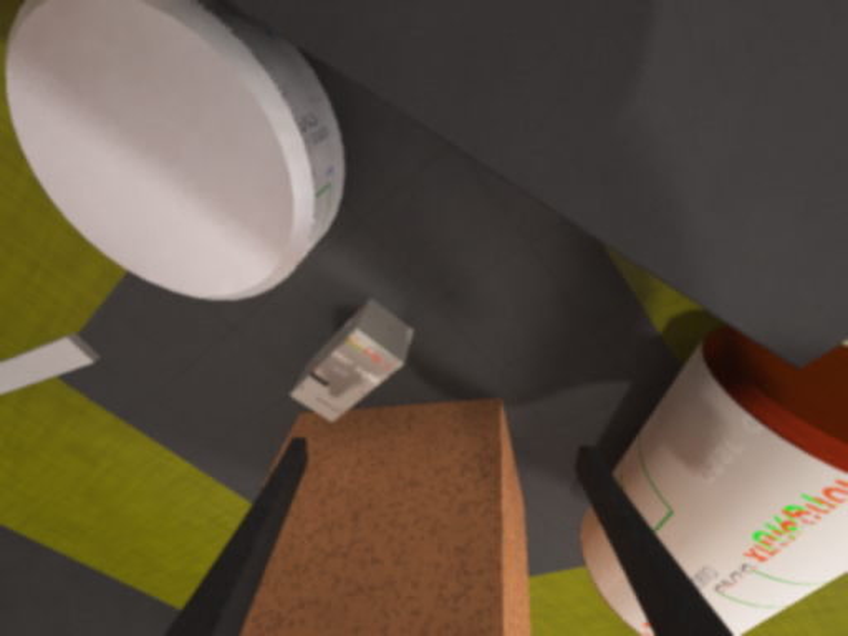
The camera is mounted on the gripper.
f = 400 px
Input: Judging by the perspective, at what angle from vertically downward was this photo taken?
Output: 36 deg
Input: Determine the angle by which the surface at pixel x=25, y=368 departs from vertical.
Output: 90 deg
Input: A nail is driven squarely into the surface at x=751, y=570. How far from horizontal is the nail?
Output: 73 deg
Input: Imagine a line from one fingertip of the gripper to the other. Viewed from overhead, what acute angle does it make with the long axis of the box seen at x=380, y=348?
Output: 51 deg
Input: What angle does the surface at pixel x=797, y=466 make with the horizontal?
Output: 37 deg
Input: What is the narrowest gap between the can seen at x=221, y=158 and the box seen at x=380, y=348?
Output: 30 mm
